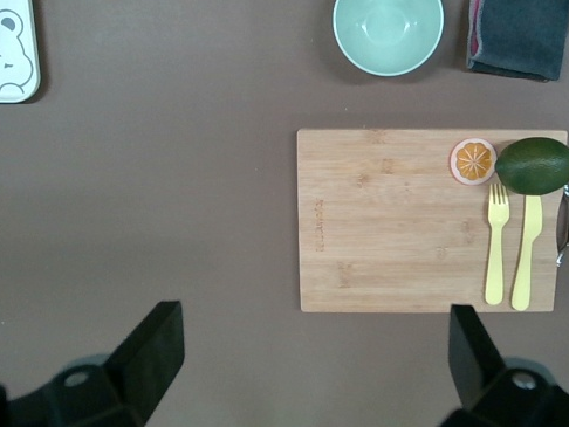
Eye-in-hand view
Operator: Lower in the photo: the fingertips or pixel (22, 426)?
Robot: Pixel (22, 426) is lower in the photo.
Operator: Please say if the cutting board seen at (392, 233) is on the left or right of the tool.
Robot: To grasp the cutting board, the jaws have to slide right.
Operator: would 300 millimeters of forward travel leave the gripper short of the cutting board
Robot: Yes.
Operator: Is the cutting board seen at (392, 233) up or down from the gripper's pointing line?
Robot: In the gripper's own frame, pointing straight at the cutting board seen at (392, 233) requires the gripper to move down.
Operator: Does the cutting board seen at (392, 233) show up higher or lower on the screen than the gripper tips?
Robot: In the camera image, the cutting board seen at (392, 233) appears higher than the gripper tips.
